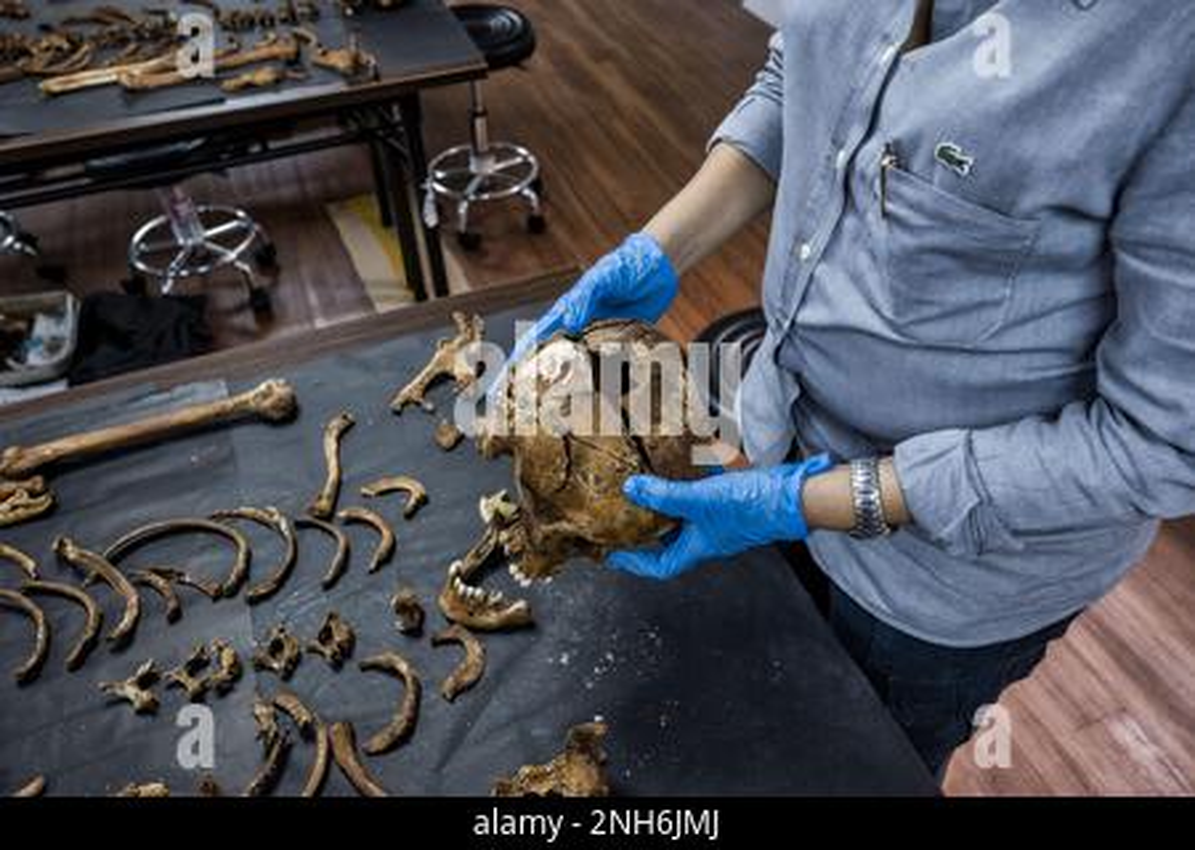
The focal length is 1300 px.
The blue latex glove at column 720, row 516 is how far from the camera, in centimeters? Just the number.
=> 99.6
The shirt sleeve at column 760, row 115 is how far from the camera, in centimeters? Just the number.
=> 110.9
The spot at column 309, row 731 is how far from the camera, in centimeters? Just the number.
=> 103.1
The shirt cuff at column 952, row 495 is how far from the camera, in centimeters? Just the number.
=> 89.0
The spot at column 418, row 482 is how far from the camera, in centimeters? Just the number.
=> 120.4
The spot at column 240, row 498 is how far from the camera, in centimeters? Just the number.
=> 120.2
